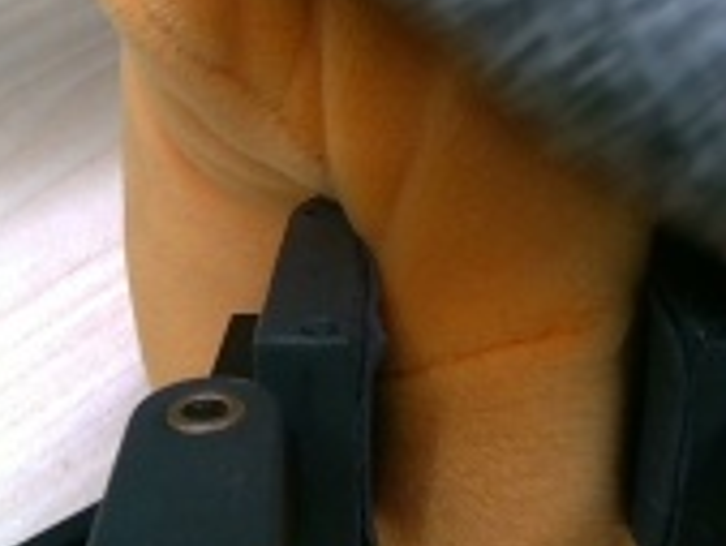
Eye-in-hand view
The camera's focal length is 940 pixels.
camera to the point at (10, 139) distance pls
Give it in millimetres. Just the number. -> 194
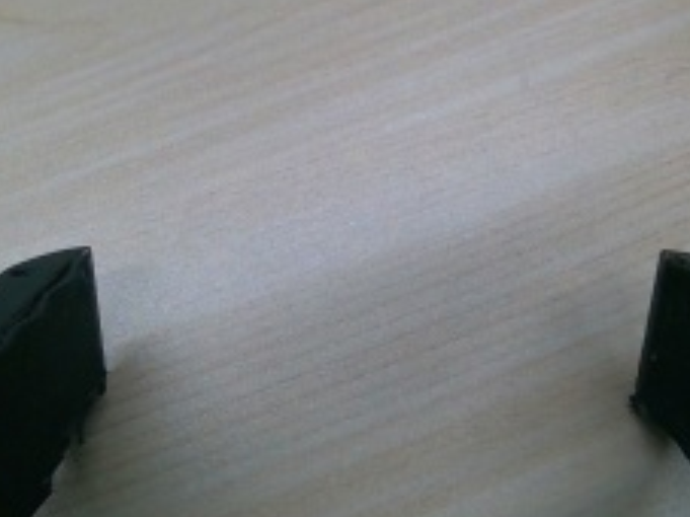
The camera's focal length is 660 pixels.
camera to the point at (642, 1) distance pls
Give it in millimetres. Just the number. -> 144
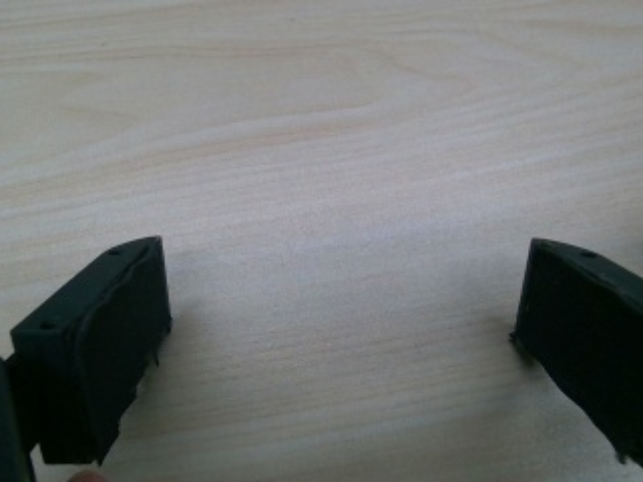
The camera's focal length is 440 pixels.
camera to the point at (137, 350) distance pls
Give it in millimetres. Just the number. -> 78
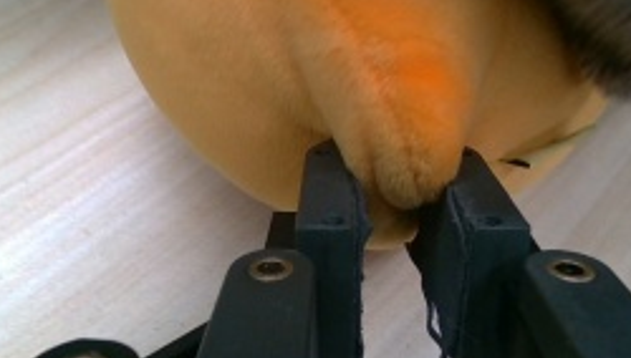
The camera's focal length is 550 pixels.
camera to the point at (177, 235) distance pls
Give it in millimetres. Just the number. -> 151
